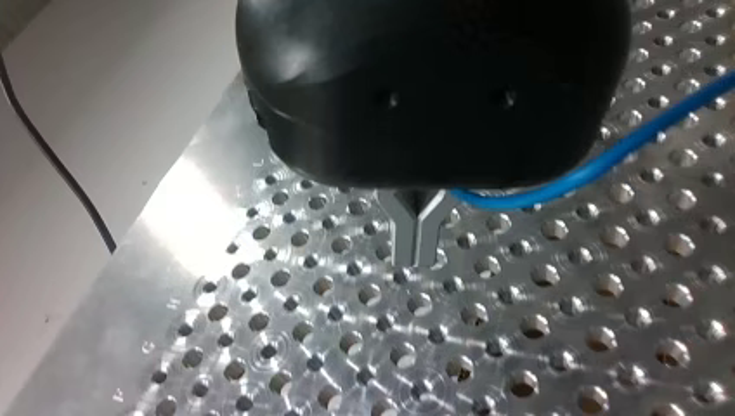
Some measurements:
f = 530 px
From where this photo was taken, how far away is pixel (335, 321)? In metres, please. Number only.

0.197

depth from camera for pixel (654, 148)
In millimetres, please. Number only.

204

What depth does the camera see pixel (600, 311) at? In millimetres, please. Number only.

174

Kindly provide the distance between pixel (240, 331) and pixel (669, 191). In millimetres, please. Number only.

169

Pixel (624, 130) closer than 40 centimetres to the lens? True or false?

True.

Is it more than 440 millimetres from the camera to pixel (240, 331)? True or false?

False.

